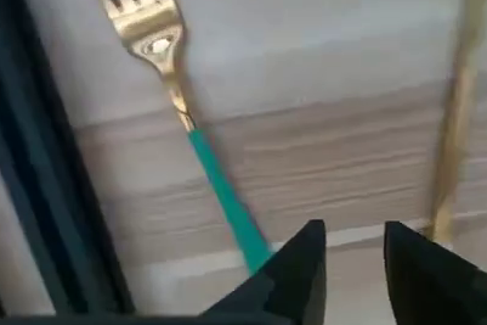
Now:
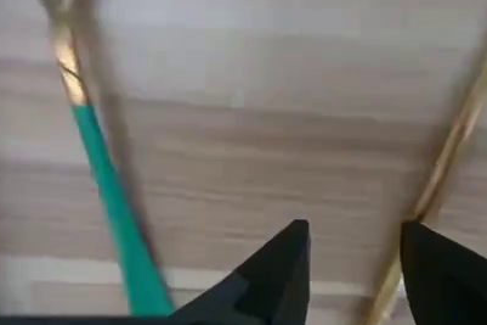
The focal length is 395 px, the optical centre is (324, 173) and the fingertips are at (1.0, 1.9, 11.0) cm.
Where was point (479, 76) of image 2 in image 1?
[464, 39]
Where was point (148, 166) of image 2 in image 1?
[246, 166]
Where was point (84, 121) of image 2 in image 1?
[198, 145]
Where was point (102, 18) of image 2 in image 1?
[194, 69]
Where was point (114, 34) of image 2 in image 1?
[207, 77]
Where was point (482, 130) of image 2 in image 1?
[481, 74]
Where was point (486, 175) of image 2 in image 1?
out of view
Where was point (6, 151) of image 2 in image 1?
[144, 183]
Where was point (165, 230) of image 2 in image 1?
[266, 213]
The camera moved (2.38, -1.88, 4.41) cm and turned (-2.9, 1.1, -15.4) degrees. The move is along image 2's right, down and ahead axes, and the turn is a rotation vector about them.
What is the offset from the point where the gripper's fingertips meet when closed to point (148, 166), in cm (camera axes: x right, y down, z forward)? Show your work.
In image 1: (246, 166)
Lens distortion: small
Corrected for the turn = (246, 166) rotated by (2.9, -1.1, 15.4) degrees = (245, 124)
Disparity in x = 245 - 148 = 97 px
Pixels from centre = 245 - 324 = -79 px
Depth = (focal length * move right - pixels from centre * move ahead) / disparity = (395 * 2.38 - (-79) * 4.41) / 97 = (940.1 - (-348.39)) / 97 = 1288.49 / 97 = 13.3 cm
Right of the camera = (x - centre x) * depth / focal length = (148 - 324) * 13.3 / 395 = -5.9 cm
Down from the camera = (y - centre y) * depth / focal length = (166 - 173) * 13.3 / 395 = -0.2 cm
From the fingertips = (right, down, depth) - fingertips = (-5.9, -0.2, 13.3) - (1.0, 1.9, 11.0) = (-6.9, -2.1, 2.3) cm
Between the fingers? no
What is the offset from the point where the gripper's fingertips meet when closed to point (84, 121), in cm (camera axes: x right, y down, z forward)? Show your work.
In image 1: (198, 145)
Lens distortion: small
Corrected for the turn = (198, 145) rotated by (2.9, -1.1, 15.4) degrees = (204, 91)
Disparity in x = 204 - 84 = 120 px
Pixels from centre = 204 - 324 = -120 px
Depth = (focal length * move right - pixels from centre * move ahead) / disparity = (395 * 2.38 - (-120) * 4.41) / 120 = (940.1 - (-529.2)) / 120 = 1469.3 / 120 = 12.2 cm
Right of the camera = (x - centre x) * depth / focal length = (84 - 324) * 12.2 / 395 = -7.4 cm
Down from the camera = (y - centre y) * depth / focal length = (121 - 173) * 12.2 / 395 = -1.6 cm
From the fingertips = (right, down, depth) - fingertips = (-7.4, -1.6, 12.2) - (1.0, 1.9, 11.0) = (-8.4, -3.5, 1.2) cm
Between the fingers? no
